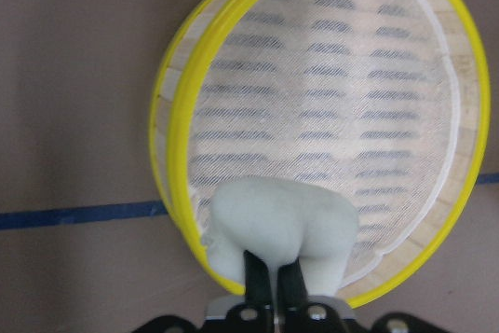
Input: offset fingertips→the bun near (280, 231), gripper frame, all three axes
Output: You'd move 0.3 cm to the right, 2.4 cm up and 1.4 cm back.
